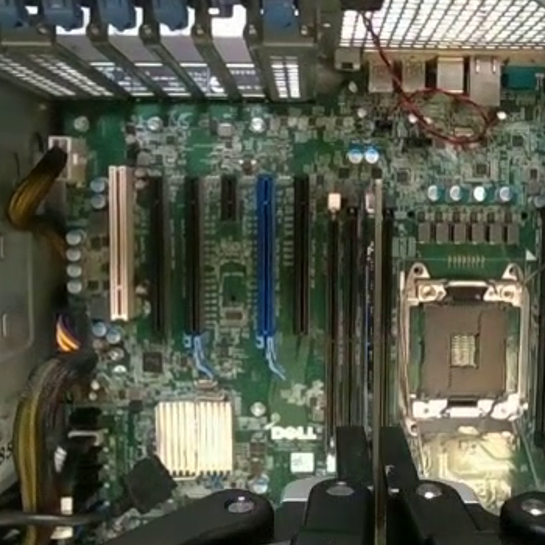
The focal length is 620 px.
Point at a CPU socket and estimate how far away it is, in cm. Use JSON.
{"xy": [464, 327], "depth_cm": 36.0}
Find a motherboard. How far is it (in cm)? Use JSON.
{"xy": [290, 273], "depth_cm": 35.7}
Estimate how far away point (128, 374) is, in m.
0.360
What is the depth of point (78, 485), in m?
0.347
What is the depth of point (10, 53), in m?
0.250
